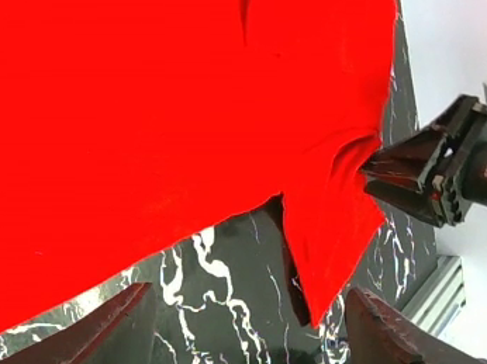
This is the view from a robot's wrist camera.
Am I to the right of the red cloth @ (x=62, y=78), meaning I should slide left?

yes

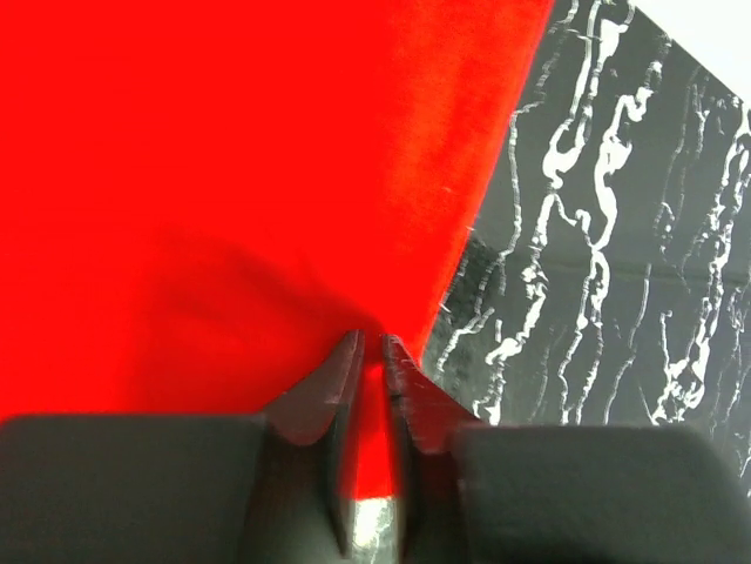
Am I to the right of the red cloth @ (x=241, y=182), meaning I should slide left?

yes

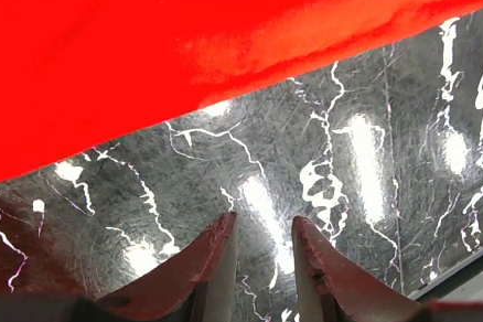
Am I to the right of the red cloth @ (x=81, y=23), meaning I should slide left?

yes

